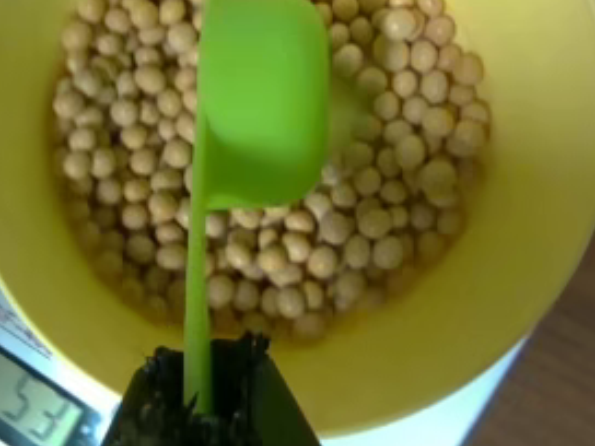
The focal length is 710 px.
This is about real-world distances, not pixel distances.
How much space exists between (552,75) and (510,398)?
0.105m

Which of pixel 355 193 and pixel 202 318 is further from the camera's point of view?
pixel 355 193

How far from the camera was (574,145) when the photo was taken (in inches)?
5.40

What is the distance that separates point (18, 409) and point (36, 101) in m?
0.095

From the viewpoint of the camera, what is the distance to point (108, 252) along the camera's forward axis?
6.12 inches

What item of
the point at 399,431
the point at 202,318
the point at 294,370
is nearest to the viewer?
the point at 202,318

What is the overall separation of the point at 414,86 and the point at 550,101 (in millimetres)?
32

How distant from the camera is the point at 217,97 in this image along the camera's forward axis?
123mm

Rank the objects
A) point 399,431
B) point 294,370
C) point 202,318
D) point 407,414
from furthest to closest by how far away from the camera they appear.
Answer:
point 399,431 → point 294,370 → point 407,414 → point 202,318

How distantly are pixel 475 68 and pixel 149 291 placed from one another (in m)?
0.086

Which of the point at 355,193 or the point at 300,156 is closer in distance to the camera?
the point at 300,156

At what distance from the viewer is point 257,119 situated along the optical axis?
12.5 cm

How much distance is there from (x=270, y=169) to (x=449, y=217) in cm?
5.2

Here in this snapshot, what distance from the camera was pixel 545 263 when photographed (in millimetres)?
135

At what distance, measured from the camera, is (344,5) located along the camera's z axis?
0.162 m

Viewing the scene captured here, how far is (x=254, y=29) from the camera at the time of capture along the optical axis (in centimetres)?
12.7

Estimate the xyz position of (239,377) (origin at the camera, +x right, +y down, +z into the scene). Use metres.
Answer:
(-0.007, 0.018, 0.085)

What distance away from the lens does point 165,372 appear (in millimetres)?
87

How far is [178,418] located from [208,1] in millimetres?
81

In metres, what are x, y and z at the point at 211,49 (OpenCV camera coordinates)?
(-0.016, -0.031, 0.124)

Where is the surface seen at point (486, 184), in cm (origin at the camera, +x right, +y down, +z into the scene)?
(4.0, -0.9, 16.0)

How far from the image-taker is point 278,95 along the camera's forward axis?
0.413 feet
